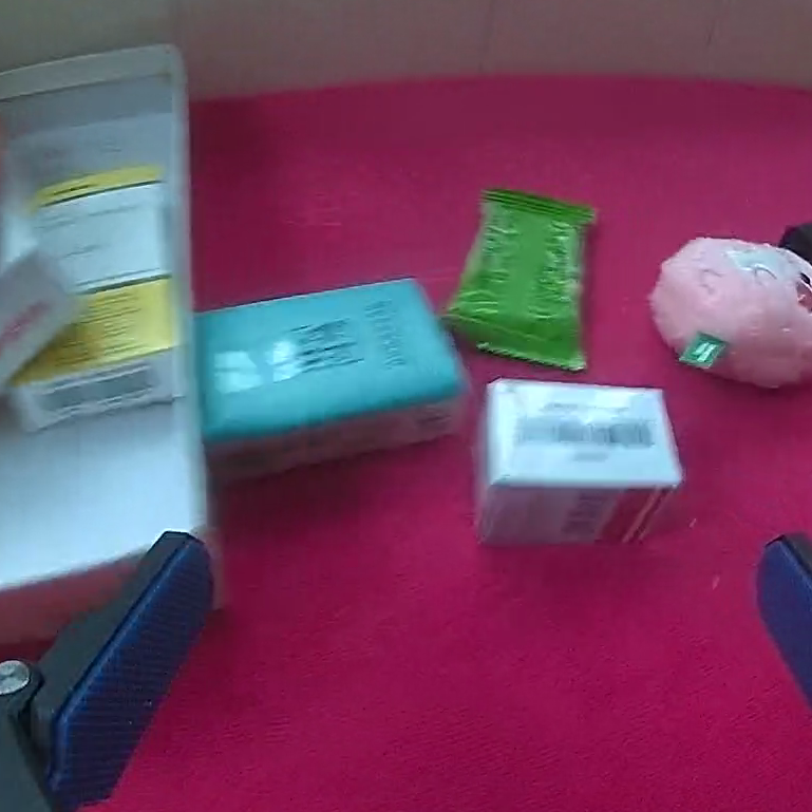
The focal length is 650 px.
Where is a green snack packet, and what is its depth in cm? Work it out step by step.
Pixel: (526, 293)
Opposite edges: (465, 265), (583, 290)
Span in the image = sqrt((583 - 465)^2 + (290 - 265)^2) = 121 px
Physical span ≈ 4.5 cm
Distance = focal length * physical span / span in the image = 650 * 4.5 / 121 = 24.2 cm
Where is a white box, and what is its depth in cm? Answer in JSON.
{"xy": [579, 461], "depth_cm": 15.8}
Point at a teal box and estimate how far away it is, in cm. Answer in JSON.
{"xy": [325, 377], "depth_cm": 17.1}
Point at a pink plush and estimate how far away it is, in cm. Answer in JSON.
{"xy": [748, 298], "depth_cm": 20.5}
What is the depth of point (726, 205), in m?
0.33
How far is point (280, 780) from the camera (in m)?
0.12
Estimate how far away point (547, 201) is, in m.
0.28
